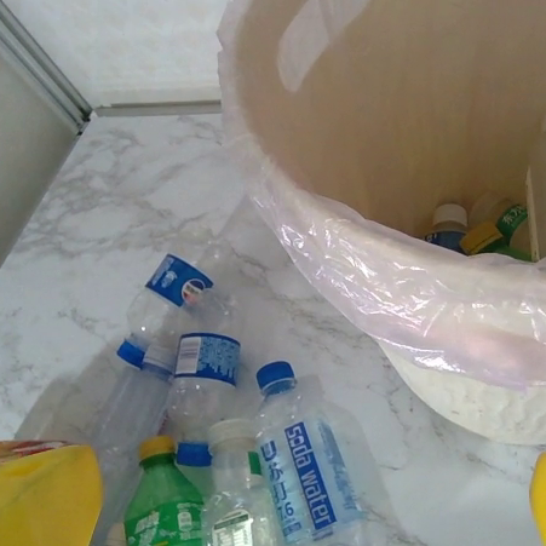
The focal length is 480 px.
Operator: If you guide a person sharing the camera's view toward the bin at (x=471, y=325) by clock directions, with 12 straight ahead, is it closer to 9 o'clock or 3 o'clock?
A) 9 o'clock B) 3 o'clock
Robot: B)
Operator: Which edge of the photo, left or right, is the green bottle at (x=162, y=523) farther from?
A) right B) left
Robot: A)
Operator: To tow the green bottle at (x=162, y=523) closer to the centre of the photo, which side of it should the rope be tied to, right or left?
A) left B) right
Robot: B)
